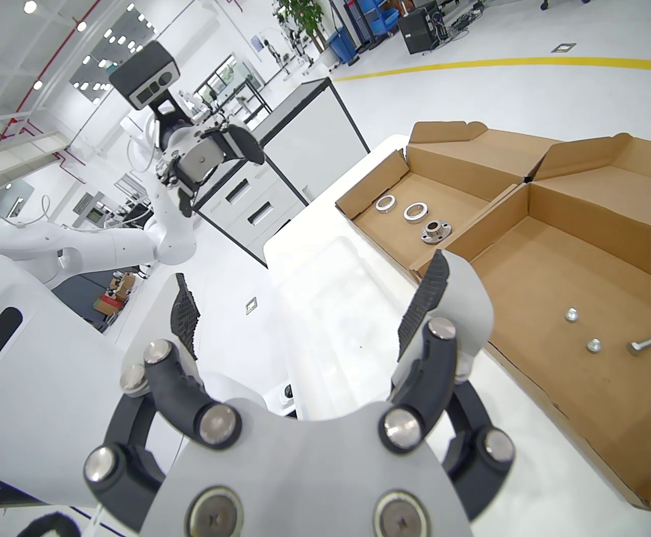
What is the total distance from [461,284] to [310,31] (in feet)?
19.26

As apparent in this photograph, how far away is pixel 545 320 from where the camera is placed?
28.7cm

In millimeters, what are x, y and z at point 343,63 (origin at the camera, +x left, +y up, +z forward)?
(-664, 3916, 4649)

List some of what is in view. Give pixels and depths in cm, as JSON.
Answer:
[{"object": "flanged hub", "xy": [435, 232], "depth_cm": 45.1}]

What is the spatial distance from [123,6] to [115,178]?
3.11 m

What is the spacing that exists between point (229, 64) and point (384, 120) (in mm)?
4053

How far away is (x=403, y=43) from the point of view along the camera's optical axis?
3.47 meters

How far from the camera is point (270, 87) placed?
16.129 feet

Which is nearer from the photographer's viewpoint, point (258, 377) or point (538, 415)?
point (538, 415)

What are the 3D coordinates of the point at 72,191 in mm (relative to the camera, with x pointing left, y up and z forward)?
(5012, 1483, 5012)

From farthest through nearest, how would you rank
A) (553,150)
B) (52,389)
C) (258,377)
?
(258,377)
(553,150)
(52,389)

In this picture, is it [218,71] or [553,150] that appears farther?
[218,71]

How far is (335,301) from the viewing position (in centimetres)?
52.6

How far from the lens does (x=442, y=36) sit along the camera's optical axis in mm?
2666

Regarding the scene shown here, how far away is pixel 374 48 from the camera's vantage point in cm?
423.9

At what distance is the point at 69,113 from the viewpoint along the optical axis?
14.745 feet

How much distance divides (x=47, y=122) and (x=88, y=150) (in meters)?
0.87

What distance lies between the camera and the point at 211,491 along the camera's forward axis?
0.155 feet
